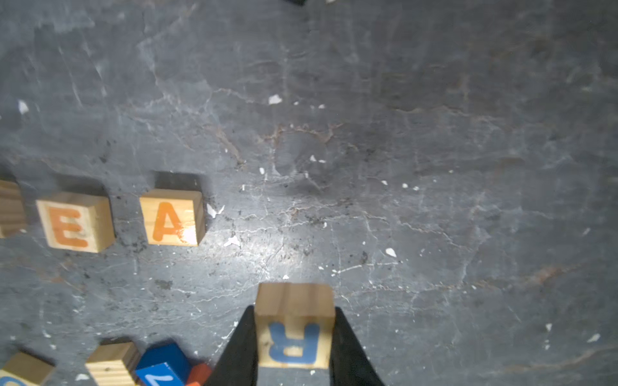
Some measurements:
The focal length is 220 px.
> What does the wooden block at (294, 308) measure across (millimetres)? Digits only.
29
